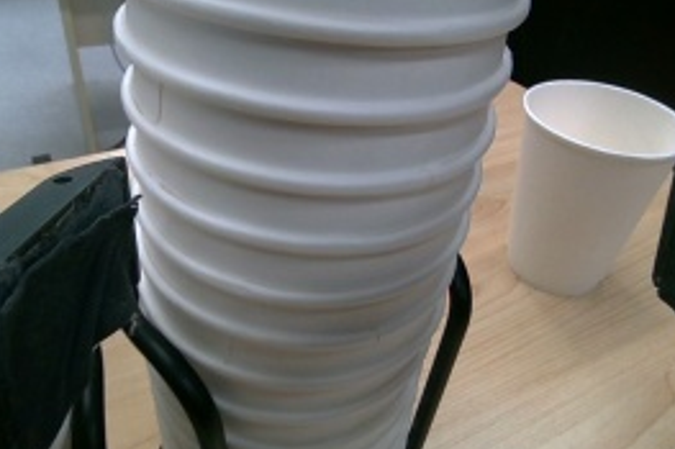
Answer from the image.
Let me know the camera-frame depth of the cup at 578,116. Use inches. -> Somewhere near 13.5 inches.
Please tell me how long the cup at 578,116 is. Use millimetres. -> Probably 126 millimetres.
